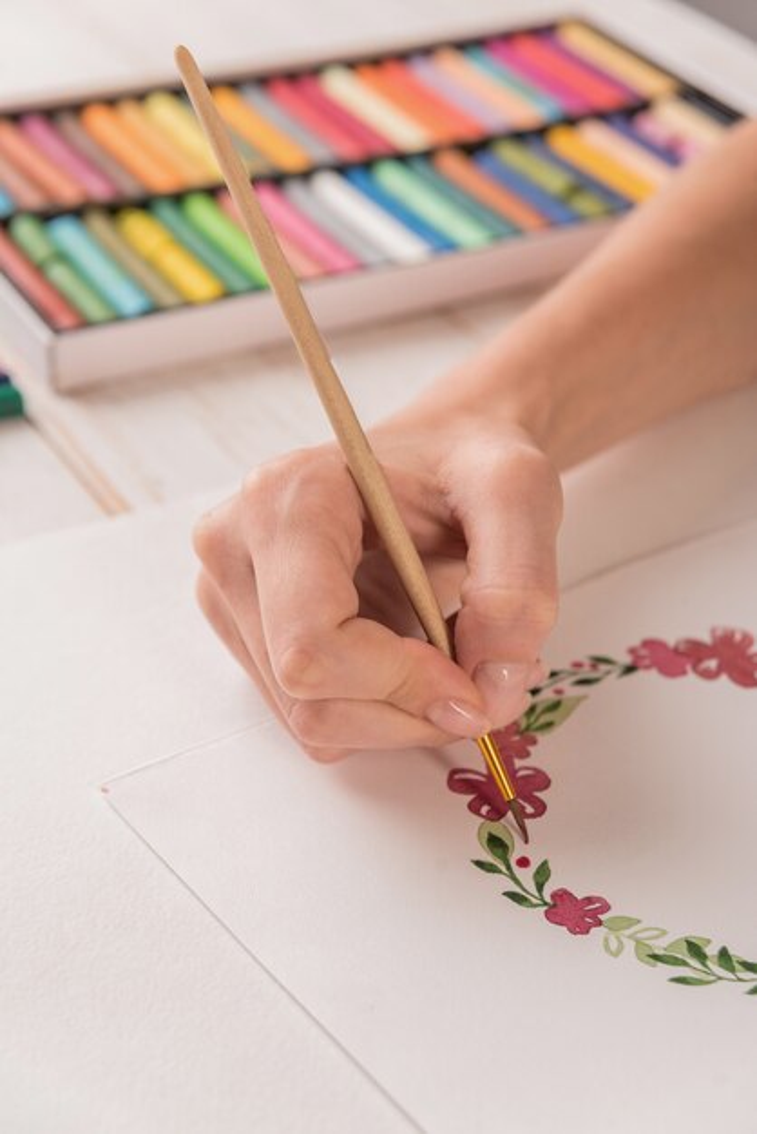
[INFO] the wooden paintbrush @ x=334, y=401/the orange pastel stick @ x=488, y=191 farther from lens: The orange pastel stick.
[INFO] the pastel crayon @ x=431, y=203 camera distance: 841mm.
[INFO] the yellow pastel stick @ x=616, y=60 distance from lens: 937mm.
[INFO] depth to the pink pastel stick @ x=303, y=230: 827mm.
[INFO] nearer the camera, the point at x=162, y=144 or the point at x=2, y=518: The point at x=2, y=518.
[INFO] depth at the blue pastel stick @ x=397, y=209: 841mm.
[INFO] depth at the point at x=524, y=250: 829mm.
